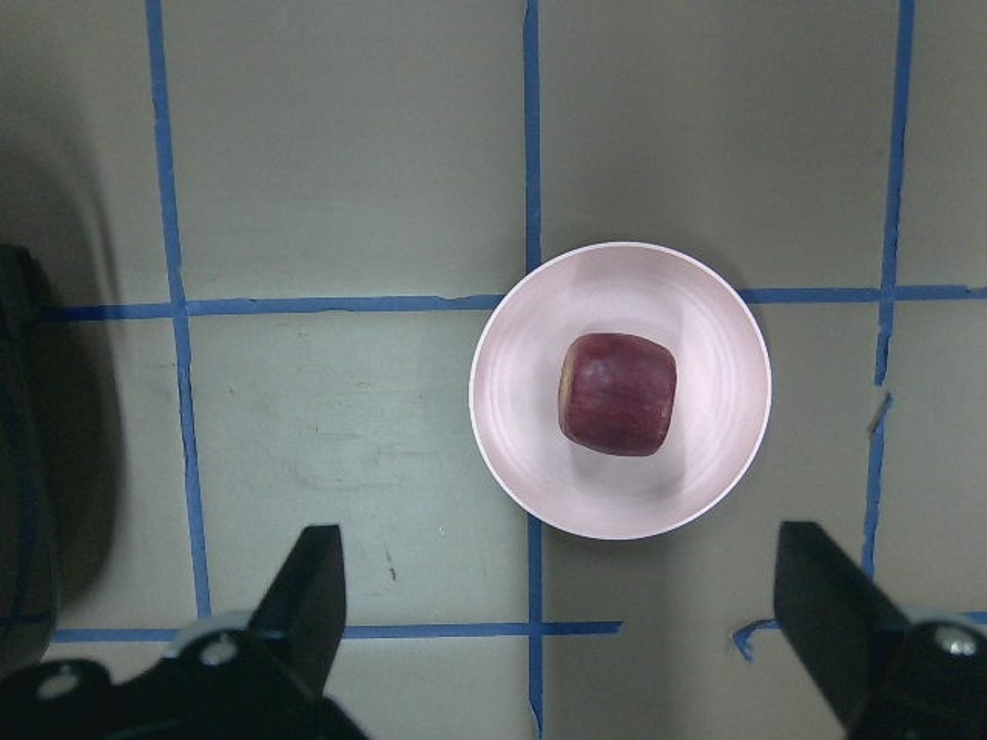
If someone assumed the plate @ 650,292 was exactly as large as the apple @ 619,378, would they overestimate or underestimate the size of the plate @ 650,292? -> Underestimate
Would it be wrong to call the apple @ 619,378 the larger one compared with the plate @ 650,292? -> Yes
